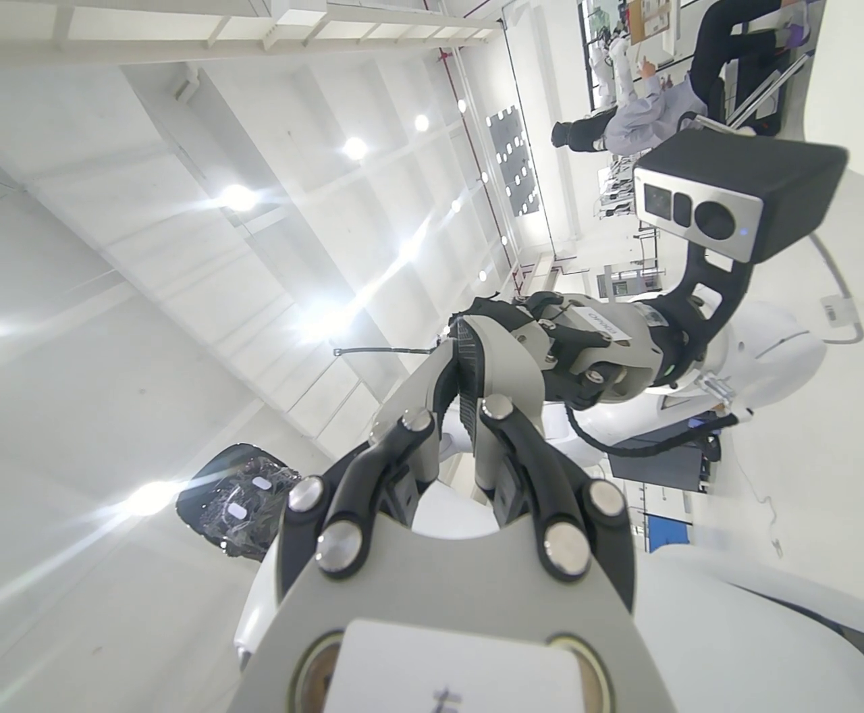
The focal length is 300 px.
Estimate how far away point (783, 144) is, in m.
0.122
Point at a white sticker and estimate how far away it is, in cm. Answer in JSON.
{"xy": [388, 667], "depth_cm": 4.3}
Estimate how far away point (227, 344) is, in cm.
460.1
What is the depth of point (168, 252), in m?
4.137
